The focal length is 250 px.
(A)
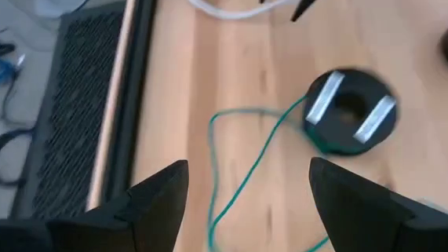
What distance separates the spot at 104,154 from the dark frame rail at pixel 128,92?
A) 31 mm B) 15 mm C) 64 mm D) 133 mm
C
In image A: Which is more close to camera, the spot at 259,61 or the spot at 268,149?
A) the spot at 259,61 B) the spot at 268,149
B
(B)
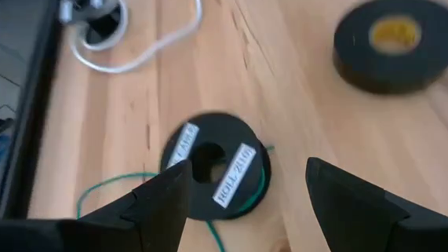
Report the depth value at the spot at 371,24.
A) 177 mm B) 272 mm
A
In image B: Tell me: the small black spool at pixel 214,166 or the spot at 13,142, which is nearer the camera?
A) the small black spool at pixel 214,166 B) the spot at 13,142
A
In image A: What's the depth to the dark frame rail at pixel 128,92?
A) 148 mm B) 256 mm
B
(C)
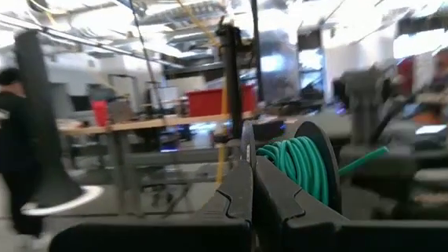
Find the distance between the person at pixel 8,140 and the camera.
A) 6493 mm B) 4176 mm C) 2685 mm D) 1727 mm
D
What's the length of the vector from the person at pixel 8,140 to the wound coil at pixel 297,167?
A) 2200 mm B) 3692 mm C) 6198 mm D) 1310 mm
A
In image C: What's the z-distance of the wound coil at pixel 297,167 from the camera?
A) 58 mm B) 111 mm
B
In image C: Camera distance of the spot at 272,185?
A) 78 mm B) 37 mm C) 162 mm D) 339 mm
A
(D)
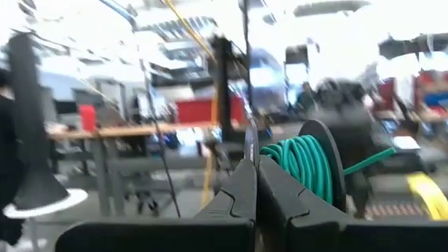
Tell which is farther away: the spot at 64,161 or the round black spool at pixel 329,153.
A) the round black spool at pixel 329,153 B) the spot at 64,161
B
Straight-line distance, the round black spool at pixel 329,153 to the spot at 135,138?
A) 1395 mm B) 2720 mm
B
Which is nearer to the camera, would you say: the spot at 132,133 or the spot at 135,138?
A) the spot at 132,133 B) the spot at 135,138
A
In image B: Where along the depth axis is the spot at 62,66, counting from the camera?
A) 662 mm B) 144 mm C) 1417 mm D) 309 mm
D
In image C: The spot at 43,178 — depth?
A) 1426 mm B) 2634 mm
A
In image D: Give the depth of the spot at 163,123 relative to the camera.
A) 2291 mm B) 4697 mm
A
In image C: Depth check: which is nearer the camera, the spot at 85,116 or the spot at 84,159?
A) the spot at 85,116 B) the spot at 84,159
A
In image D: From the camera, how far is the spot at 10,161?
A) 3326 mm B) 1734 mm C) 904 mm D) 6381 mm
B
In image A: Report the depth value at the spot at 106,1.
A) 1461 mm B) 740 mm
A
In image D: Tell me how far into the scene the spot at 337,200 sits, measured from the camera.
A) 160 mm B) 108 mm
B
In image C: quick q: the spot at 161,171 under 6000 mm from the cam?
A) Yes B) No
A
